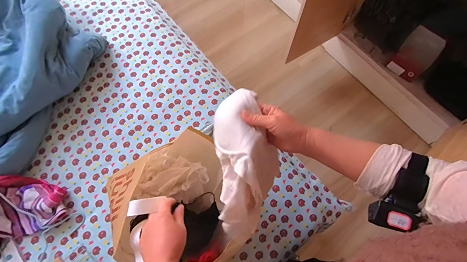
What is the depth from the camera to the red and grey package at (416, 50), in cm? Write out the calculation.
Edges: (433, 32), (400, 76)
Real size across the line of sight ≈ 28.9 cm
Apparent size = √((433 − 400)² + (76 − 32)²) = 55 px
Focal length ≈ 250 px
Distance from the camera = focal length × real size / apparent size = 250 × 28.9 / 55 = 131.4 cm
